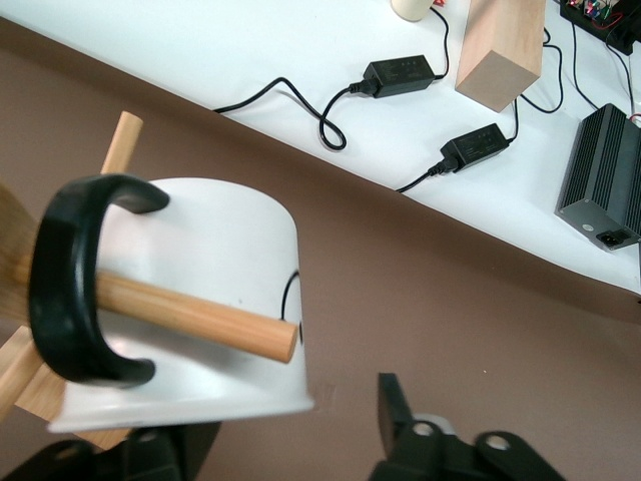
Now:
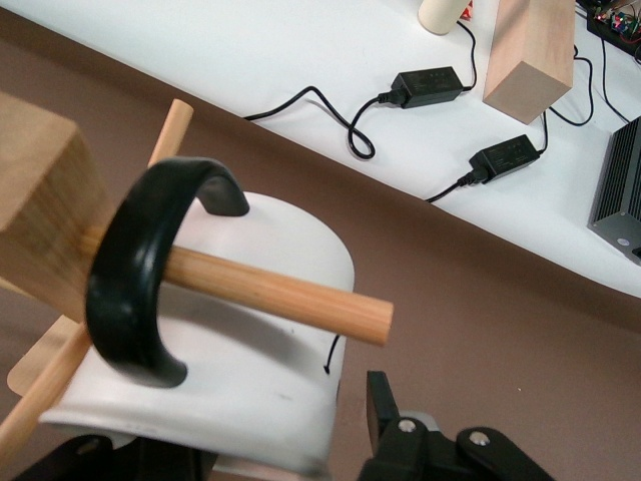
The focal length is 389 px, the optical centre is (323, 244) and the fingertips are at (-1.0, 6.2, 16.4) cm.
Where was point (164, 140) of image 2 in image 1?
[114, 152]
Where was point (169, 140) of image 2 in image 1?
[119, 152]
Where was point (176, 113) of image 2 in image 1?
[125, 126]
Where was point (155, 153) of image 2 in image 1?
[106, 164]
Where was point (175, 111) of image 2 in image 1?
[124, 124]
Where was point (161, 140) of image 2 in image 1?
[111, 152]
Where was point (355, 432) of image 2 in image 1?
[326, 417]
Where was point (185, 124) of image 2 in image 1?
[136, 135]
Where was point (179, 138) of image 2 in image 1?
[130, 148]
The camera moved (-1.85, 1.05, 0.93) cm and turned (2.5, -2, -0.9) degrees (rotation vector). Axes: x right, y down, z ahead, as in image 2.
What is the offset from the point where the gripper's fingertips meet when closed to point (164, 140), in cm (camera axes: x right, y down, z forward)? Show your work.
Match in image 1: (114, 152)
Lens distortion: small
Without the rotation = (114, 152) rotated by (-2.5, 2, 0.9) degrees = (134, 168)
Parallax in x = 134 − 164 = -30 px
Pixels from centre = 134 − 323 = -189 px
Depth = (focal length × move right − pixels from centre × move ahead) / parallax = (389 × (-1.85) − (-189) × 0.93) / (-30) = (-719.65 − (-175.77)) / (-30) = -543.88 / (-30) = 18.1 cm
Right of the camera = (x − centre x) × depth / focal length = (164 − 323) × 18.1 / 389 = -7.4 cm
Down from the camera = (y − centre y) × depth / focal length = (140 − 244) × 18.1 / 389 = -4.8 cm
From the fingertips = (right, down, depth) − fingertips = (-7.4, -4.8, 18.1) − (-1.0, 6.2, 16.4) = (-6.4, -11.0, 1.7) cm
Would closing now pinch that exact spot? no
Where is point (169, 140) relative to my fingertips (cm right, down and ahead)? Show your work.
Match in image 1: (119, 152)
Lens distortion: small
Without the rotation = (119, 152) rotated by (-2.5, 2, 0.9) degrees = (139, 168)
Parallax in x = 139 − 169 = -30 px
Pixels from centre = 139 − 323 = -184 px
Depth = (focal length × move right − pixels from centre × move ahead) / parallax = (389 × (-1.85) − (-184) × 0.93) / (-30) = (-719.65 − (-171.12)) / (-30) = -548.53 / (-30) = 18.3 cm
Right of the camera = (x − centre x) × depth / focal length = (169 − 323) × 18.3 / 389 = -7.2 cm
Down from the camera = (y − centre y) × depth / focal length = (140 − 244) × 18.3 / 389 = -4.9 cm
From the fingertips = (right, down, depth) − fingertips = (-7.2, -4.9, 18.3) − (-1.0, 6.2, 16.4) = (-6.2, -11.1, 1.9) cm
Would closing now pinch that exact spot? no
